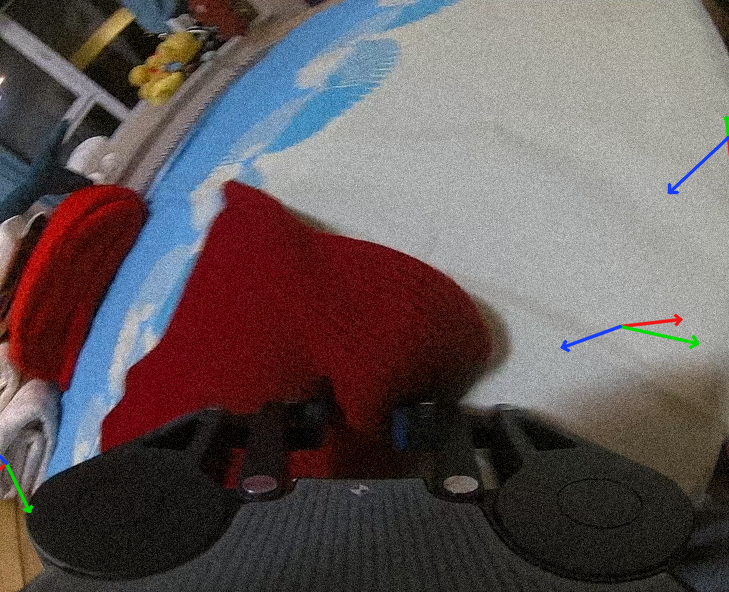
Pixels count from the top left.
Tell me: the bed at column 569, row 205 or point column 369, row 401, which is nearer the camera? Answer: point column 369, row 401
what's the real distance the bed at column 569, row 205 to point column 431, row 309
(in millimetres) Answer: 113
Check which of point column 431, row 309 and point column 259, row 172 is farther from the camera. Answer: point column 259, row 172
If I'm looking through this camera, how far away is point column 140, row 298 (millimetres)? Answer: 496
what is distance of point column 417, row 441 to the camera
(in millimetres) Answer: 90
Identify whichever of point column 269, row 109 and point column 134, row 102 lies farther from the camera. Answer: point column 134, row 102
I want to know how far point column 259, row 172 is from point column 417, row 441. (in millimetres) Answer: 412
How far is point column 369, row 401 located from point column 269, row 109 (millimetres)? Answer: 609
